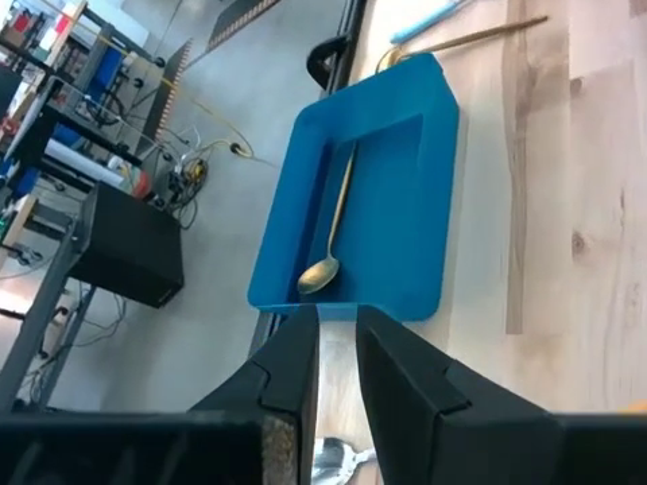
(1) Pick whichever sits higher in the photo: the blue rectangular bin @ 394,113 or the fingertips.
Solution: The blue rectangular bin @ 394,113.
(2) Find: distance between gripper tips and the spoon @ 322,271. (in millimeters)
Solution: 341 millimeters.
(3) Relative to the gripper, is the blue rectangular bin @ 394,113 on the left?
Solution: No.
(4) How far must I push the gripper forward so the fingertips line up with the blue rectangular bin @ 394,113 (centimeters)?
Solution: 41.4 centimeters.
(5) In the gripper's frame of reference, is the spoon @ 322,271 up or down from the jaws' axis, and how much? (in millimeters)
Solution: 122 millimeters down.
